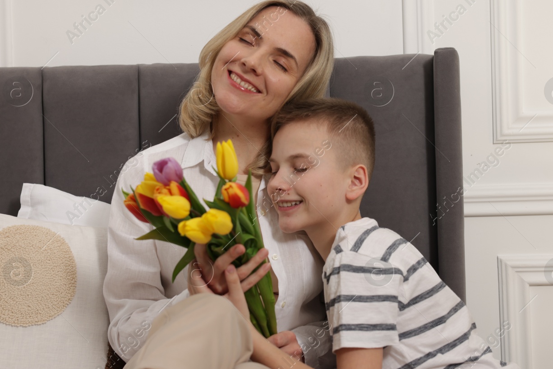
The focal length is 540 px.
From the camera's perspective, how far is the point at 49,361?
126 centimetres

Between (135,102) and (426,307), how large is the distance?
102 centimetres

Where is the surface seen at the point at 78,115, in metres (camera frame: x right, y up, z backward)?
(-0.59, 0.20, -1.60)

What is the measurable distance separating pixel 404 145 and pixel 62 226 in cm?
97

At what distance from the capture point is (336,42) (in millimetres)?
1769

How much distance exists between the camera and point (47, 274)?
1308 mm

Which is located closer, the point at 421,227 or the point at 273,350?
the point at 273,350

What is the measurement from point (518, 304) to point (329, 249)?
891mm

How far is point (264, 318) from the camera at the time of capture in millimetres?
1086

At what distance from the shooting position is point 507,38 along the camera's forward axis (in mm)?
1747

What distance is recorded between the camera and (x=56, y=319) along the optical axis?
4.24ft

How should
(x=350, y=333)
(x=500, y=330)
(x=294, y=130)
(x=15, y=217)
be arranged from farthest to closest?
(x=500, y=330) → (x=15, y=217) → (x=294, y=130) → (x=350, y=333)

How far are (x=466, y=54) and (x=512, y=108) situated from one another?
0.76 feet

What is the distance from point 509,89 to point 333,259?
104cm

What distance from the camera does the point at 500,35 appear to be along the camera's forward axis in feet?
5.73

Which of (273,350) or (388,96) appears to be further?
(388,96)

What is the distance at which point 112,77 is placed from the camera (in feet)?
5.29

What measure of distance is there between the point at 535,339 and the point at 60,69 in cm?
174

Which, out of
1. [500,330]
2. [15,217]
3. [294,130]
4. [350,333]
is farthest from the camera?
[500,330]

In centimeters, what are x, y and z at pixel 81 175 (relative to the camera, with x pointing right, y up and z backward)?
(-57, 3, -159)

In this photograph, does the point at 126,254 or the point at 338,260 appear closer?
the point at 338,260

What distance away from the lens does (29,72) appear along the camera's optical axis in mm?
1626

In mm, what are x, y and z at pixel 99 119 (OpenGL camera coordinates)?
(-524, 192, -1598)
